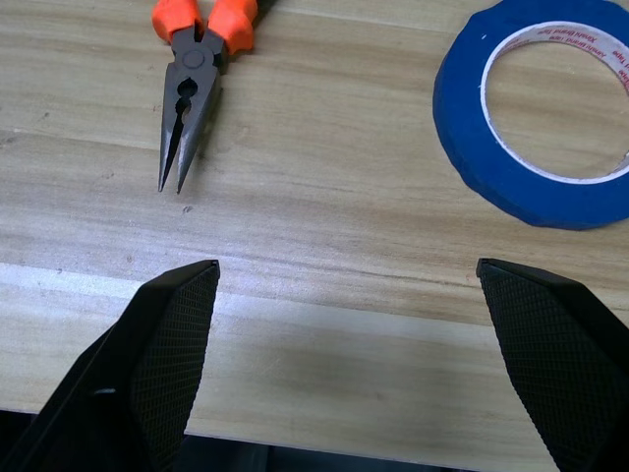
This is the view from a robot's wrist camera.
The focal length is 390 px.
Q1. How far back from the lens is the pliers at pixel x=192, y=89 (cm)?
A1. The camera is 16.8 centimetres from the pliers at pixel x=192, y=89.

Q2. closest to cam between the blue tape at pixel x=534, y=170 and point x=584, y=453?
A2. The nearer one is point x=584, y=453.

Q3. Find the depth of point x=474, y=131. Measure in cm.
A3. 17.0 centimetres.

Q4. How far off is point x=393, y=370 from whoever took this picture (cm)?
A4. Maybe 16.2 centimetres.

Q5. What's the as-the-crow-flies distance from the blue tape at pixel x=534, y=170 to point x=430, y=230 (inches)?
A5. Just about 2.0 inches.

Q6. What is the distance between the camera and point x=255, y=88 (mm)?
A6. I'd say 180 millimetres.

